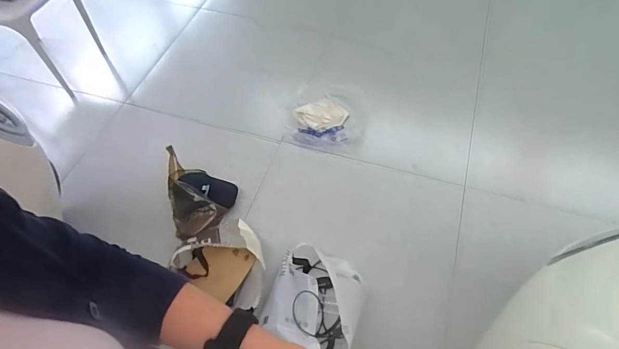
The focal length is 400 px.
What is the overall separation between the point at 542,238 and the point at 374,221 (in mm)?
589

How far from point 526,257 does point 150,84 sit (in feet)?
5.877

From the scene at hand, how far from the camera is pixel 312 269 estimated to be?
1.435 meters

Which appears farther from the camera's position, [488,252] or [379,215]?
[379,215]

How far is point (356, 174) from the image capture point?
1.729 meters

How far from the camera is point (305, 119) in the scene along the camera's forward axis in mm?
1860

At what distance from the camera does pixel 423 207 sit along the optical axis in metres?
1.611

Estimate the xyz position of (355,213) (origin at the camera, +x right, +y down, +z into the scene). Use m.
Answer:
(0.187, 0.157, 1.642)

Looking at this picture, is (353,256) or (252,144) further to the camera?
(252,144)

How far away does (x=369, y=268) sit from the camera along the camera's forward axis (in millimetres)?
1498

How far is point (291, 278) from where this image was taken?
54.82 inches

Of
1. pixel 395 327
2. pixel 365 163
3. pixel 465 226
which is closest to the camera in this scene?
pixel 395 327

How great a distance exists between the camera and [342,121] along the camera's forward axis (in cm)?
182.1

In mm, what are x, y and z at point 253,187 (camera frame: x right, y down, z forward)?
(-246, 58, 1779)

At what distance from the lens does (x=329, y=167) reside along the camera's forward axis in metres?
1.762

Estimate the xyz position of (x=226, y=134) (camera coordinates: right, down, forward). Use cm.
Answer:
(-38.1, -18.3, 185.5)

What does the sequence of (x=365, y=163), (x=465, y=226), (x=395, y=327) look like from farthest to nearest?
(x=365, y=163) → (x=465, y=226) → (x=395, y=327)

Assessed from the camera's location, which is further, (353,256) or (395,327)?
(353,256)

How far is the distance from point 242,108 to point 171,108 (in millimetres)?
329

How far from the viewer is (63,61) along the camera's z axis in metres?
2.017

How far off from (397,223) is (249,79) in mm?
1062

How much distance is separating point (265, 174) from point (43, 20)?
1.337 m

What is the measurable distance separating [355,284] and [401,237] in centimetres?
33.6
